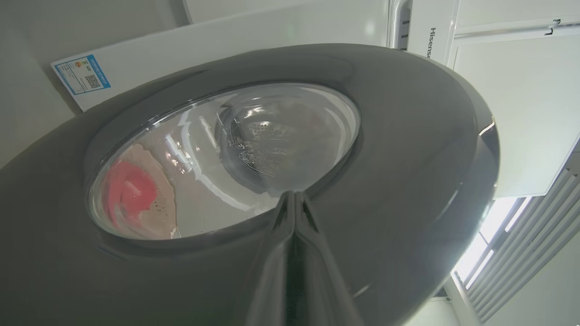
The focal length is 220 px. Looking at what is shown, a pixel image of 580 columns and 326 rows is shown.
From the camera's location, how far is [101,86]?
426 millimetres

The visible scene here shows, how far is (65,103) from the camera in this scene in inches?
17.49

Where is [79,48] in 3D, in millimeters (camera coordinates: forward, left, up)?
(468, 478, 256)

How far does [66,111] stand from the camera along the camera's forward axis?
0.46 m

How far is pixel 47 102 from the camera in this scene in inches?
17.38

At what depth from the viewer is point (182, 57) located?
0.40m

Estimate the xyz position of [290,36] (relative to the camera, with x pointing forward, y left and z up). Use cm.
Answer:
(38.9, 0.1, 22.1)

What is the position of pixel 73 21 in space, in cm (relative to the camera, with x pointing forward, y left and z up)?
(46.6, 50.0, 32.3)

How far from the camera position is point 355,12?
14.53 inches

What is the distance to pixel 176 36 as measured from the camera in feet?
1.26

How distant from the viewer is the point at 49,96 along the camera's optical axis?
436 mm

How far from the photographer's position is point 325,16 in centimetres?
37.4
